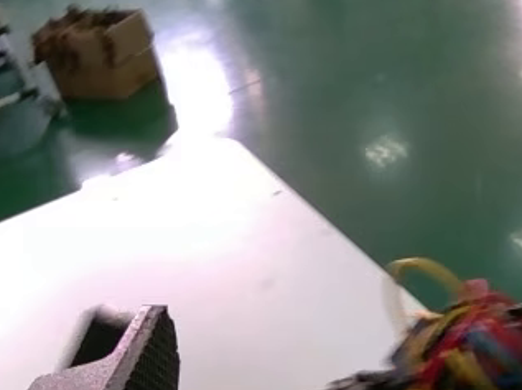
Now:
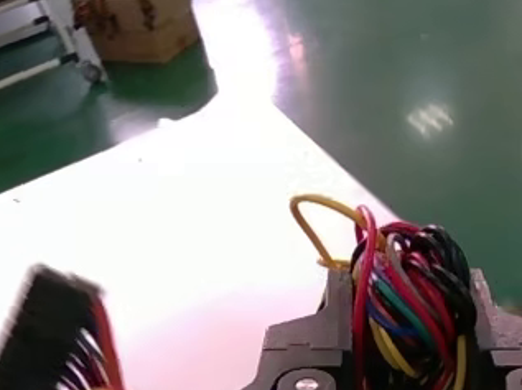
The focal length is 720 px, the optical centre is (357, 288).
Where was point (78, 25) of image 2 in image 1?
[38, 61]
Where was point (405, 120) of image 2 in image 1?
[364, 156]
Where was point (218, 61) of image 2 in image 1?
[177, 98]
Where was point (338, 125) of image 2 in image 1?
[297, 160]
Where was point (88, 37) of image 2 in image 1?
[48, 72]
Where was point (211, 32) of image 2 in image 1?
[171, 69]
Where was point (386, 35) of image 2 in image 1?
[343, 73]
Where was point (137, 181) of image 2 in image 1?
[114, 219]
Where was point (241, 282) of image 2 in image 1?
[220, 315]
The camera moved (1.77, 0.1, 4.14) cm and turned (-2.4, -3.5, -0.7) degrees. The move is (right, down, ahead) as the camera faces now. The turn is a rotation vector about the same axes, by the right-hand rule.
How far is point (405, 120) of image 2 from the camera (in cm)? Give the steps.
In image 1: (364, 156)
Lens distortion: small
Corrected for the turn = (364, 156) rotated by (2.4, 3.5, 0.7) degrees = (410, 125)
Parallax in x = 410 - 405 = 5 px, too small to triangulate
Depth ~ 201.2 cm
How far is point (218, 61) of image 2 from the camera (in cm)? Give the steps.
In image 1: (177, 98)
Lens distortion: small
Corrected for the turn = (177, 98) rotated by (2.4, 3.5, 0.7) degrees = (224, 66)
Parallax in x = 224 - 218 = 6 px, too small to triangulate
Depth ~ 253.2 cm
